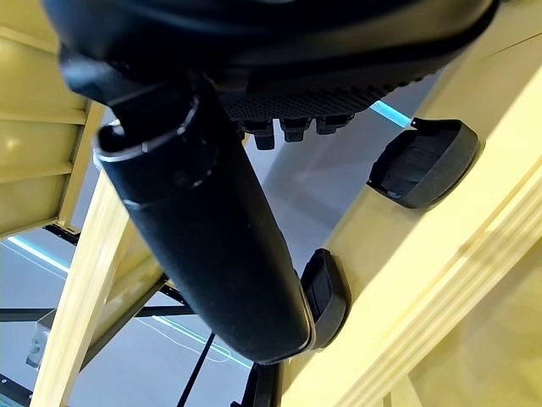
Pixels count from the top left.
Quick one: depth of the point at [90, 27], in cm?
4.8 centimeters
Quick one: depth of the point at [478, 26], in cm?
5.6 centimeters
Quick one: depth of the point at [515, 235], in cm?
22.8 centimeters
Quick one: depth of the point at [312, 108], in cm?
7.3 centimeters
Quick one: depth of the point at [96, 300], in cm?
35.1 centimeters
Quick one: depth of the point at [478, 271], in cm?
24.1 centimeters
